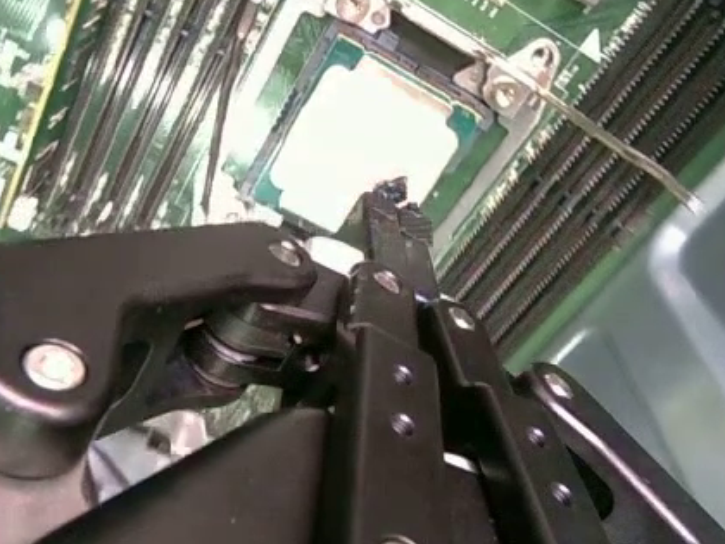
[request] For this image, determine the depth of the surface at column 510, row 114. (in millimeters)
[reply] 187
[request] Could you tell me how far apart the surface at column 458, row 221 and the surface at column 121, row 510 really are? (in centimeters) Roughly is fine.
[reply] 16
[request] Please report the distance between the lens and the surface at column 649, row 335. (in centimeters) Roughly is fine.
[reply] 20
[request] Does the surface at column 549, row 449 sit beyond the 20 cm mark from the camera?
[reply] no
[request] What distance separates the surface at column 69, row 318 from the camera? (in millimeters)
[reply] 76
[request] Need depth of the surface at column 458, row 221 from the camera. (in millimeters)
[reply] 208
